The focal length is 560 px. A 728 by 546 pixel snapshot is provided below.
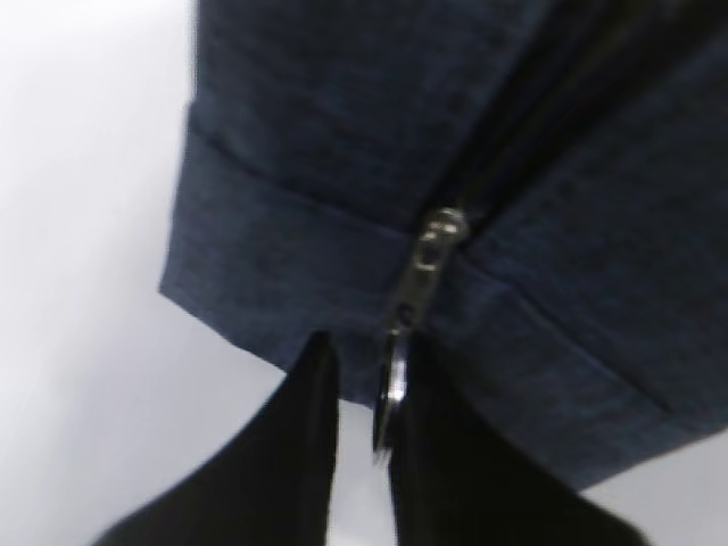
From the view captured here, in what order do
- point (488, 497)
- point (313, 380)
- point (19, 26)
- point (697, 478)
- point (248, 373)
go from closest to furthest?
point (488, 497) < point (313, 380) < point (697, 478) < point (248, 373) < point (19, 26)

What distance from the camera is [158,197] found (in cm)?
23.3

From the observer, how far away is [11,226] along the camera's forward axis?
0.230 meters

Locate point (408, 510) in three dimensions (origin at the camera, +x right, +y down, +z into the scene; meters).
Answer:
(0.007, 0.040, 0.087)

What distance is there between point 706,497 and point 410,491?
4.47 inches

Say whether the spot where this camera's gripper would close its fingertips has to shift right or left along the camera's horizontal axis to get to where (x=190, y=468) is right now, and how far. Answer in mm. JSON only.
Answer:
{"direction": "left", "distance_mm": 53}

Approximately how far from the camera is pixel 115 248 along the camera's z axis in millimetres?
220

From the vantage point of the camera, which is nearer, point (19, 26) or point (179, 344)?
point (179, 344)

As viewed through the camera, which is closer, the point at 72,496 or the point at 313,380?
the point at 313,380

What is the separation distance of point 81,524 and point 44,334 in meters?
0.069

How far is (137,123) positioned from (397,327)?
19.8cm

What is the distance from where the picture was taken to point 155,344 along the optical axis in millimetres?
196

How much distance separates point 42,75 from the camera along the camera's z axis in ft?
0.933

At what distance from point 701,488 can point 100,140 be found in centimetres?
26.1

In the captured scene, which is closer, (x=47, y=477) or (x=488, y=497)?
(x=488, y=497)

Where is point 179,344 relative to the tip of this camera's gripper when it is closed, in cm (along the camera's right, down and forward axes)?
(-6.4, 0.7, 7.4)

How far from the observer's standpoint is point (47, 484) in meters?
0.173

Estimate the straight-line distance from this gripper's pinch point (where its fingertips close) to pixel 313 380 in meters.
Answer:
0.029

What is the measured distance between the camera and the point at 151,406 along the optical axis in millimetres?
184

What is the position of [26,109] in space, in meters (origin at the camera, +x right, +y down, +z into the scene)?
(-0.162, -0.068, 0.269)

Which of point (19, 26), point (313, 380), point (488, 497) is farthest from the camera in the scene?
point (19, 26)

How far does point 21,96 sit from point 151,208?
0.110 metres

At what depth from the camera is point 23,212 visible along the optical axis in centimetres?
23.3

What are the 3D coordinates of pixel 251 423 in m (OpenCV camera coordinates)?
(-0.017, 0.025, 0.082)

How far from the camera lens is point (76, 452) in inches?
6.98

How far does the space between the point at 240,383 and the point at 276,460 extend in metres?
0.117

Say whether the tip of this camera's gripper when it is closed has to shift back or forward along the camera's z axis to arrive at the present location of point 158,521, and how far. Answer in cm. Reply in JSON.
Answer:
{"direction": "back", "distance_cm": 6.3}
